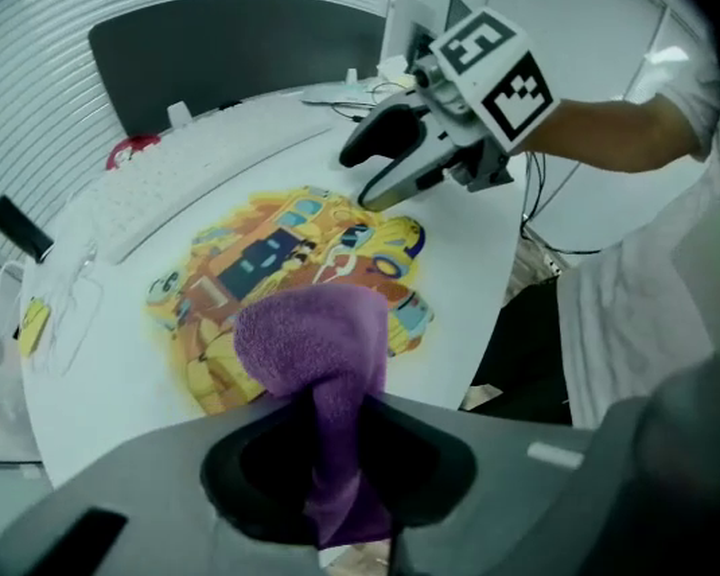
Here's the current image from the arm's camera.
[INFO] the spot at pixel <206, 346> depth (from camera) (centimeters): 11.8
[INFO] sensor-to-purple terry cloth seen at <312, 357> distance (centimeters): 8.8
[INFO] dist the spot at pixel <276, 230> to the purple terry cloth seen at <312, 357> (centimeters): 13.2
